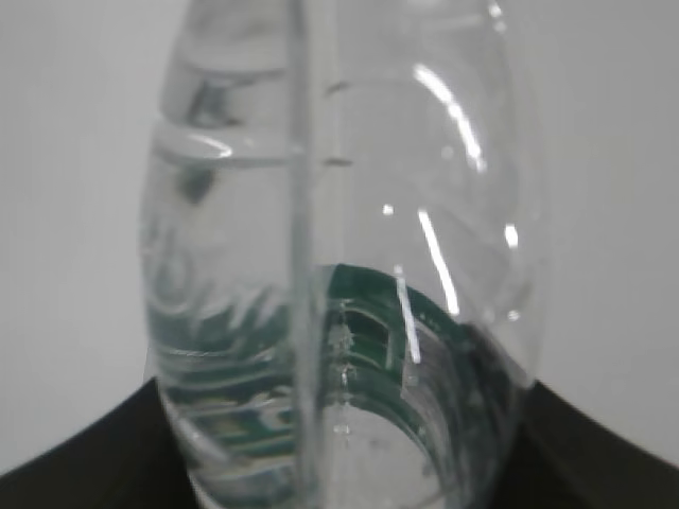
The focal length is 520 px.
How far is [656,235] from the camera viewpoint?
11.18 inches

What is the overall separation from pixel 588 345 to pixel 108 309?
0.989ft

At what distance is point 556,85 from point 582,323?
0.138 metres

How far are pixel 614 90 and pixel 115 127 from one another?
0.321 metres

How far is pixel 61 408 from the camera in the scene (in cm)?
34.1

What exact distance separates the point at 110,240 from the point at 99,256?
0.043ft

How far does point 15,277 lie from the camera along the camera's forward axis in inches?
11.70

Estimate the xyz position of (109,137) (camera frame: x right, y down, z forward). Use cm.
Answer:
(-16.2, -6.8, 36.6)

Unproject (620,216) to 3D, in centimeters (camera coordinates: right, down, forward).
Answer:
(15.4, -1.0, 29.0)

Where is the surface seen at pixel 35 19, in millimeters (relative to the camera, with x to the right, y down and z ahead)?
(-185, -130, 317)

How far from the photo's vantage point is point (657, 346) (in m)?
0.281

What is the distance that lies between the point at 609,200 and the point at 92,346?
1.107 ft

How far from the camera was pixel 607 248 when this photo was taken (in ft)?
0.957

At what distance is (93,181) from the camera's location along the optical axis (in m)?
0.362

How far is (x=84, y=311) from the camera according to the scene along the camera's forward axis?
1.160 feet

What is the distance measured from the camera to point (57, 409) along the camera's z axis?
338 mm

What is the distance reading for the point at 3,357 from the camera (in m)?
0.286

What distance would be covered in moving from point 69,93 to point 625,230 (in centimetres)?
35.8
